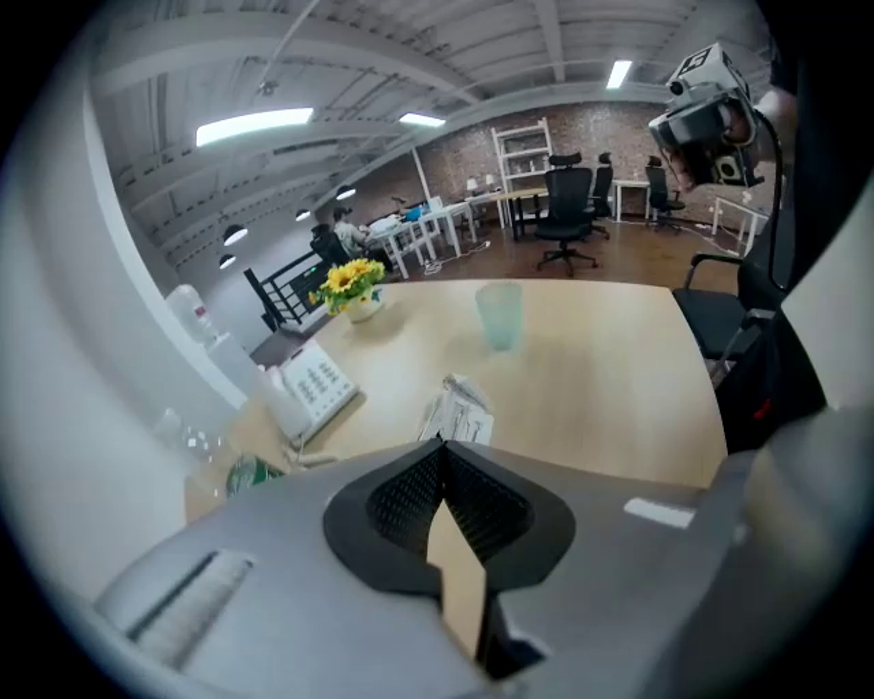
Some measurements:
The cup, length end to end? Approximately 121mm
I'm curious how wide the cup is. Approximately 71mm
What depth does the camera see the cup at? Approximately 334mm
